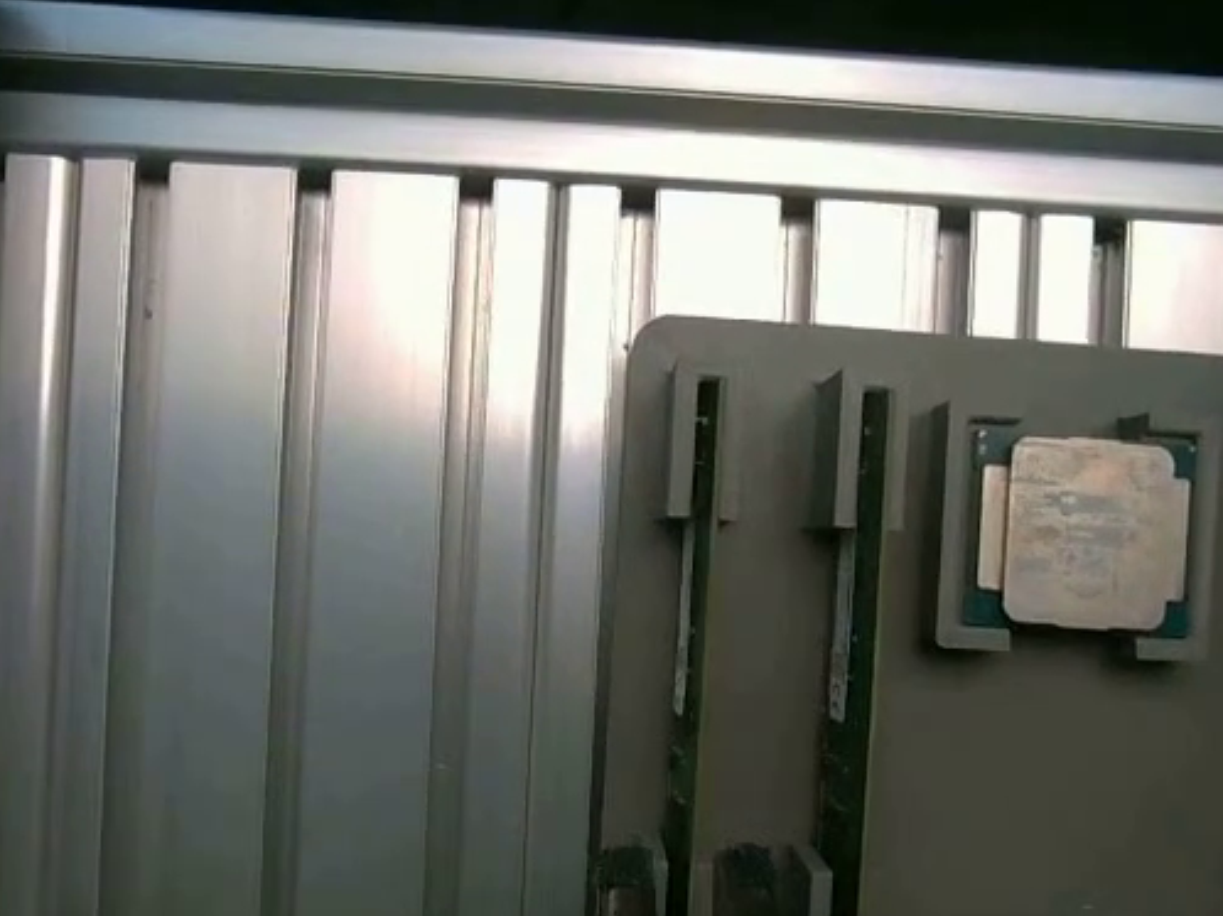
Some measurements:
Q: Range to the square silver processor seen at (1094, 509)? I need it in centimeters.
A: About 22.0 centimeters
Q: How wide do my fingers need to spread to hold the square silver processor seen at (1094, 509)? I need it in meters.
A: About 0.043 meters
